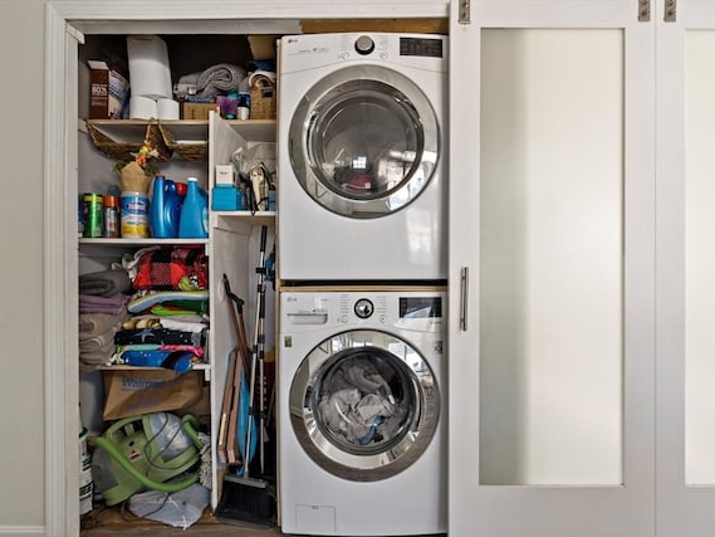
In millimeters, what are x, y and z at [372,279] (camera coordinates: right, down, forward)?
(60, 44, 1636)

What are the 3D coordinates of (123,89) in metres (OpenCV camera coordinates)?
(-1.11, -0.85, 2.02)

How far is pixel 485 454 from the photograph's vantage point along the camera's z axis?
156 centimetres

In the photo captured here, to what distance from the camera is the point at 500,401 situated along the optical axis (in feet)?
5.11

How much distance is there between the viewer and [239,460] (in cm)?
183

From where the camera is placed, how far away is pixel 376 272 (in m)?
1.62

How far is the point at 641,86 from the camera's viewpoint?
4.93ft

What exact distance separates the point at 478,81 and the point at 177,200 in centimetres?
134

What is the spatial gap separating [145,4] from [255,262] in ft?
3.91

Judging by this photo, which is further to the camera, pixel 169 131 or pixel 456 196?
pixel 169 131

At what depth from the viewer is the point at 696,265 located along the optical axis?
5.02 feet

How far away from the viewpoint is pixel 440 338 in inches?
62.3

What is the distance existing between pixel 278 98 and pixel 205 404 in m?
1.47

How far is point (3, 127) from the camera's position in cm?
157

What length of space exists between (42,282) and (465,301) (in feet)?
5.10

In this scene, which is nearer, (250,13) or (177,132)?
(250,13)

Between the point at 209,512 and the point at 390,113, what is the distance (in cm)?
179

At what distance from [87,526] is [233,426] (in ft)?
2.21

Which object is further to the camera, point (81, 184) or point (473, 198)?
point (81, 184)

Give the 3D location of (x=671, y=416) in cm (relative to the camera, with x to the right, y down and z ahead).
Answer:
(114, 54, 151)

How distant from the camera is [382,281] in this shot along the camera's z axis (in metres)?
1.66
